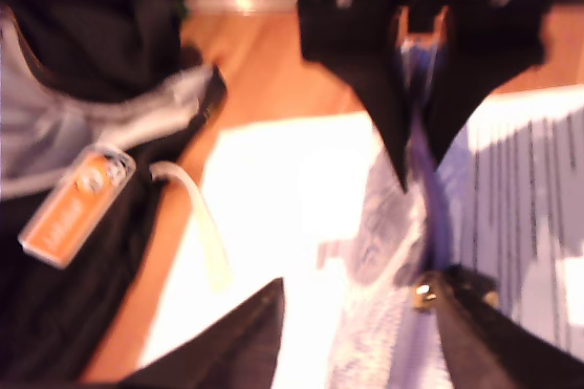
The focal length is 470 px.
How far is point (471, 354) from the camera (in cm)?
10.1
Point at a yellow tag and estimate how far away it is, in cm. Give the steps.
Position in the image: (66, 218)
Endpoints: (38, 257), (117, 148)
Apparent size = √((117 - 38)² + (257 - 148)²) = 135 px
True size ≈ 10.4 cm
Depth = focal length × true size / apparent size = 470 × 10.4 / 135 = 36.2 cm
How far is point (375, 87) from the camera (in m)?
0.165
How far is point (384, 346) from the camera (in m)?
0.166
